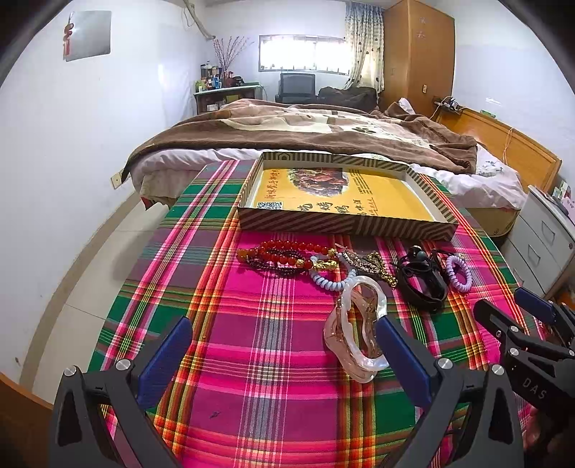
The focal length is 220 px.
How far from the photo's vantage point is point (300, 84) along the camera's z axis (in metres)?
2.090

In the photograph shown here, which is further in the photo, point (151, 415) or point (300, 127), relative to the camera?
point (300, 127)

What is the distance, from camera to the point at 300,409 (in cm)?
13.4

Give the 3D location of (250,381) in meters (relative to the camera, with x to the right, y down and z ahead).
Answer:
(-0.027, 0.101, 0.150)

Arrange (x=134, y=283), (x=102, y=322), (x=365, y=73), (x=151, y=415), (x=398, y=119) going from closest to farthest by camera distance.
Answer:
(x=151, y=415) < (x=134, y=283) < (x=102, y=322) < (x=398, y=119) < (x=365, y=73)

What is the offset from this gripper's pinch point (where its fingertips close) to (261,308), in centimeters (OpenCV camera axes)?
(-2.2, 1.8, 7.2)

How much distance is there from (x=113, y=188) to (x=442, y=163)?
6.127 ft

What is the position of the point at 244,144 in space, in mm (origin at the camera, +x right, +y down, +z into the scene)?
(-135, -358, 670)

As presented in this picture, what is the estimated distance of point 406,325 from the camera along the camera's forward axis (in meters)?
0.184

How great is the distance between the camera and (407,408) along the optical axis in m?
0.125

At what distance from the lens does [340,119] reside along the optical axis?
3.809ft

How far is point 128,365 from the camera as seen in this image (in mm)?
60

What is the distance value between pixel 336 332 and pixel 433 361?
0.330ft

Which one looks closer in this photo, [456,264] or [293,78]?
[456,264]

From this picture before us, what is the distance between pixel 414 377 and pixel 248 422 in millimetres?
125

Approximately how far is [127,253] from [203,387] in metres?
1.150

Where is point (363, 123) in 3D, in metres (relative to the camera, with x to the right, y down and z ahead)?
(0.517, -0.846, 1.216)

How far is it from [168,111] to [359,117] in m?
1.681

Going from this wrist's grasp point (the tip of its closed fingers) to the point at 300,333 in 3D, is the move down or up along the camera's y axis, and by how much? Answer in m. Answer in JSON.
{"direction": "down", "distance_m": 0.036}

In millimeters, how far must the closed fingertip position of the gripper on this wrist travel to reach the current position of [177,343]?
66

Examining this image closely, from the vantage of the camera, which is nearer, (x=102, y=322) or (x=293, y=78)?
(x=102, y=322)

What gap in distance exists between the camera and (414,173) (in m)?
0.386

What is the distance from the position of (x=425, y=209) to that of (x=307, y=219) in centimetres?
24.4

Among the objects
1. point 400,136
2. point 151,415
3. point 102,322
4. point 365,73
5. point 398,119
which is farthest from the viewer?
point 365,73

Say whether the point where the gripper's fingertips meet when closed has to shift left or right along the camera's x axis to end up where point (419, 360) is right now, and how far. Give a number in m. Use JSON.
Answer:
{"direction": "right", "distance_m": 0.052}

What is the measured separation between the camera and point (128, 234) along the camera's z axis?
3.583 feet

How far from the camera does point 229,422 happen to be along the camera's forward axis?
124 millimetres
